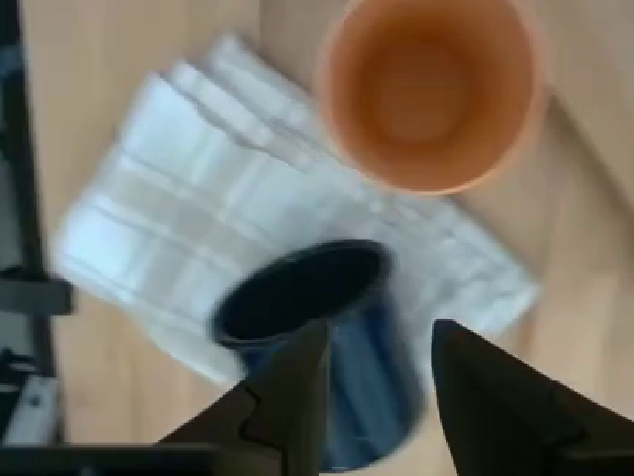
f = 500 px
Operator: What distance separates the surface at (501,61) from the camera (centimeters)? No need to be exact. Reply in plain English.
Robot: Close to 21 cm.
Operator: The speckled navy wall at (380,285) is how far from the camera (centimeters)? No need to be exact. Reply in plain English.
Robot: I can't tell, because I don't see any speckled navy wall.
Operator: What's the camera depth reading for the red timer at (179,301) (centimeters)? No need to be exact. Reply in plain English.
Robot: I can't tell, because I don't see any red timer.
Operator: Locate the dark navy mug and estimate the distance from the camera (centimeters).
Robot: (368,377), 23 cm
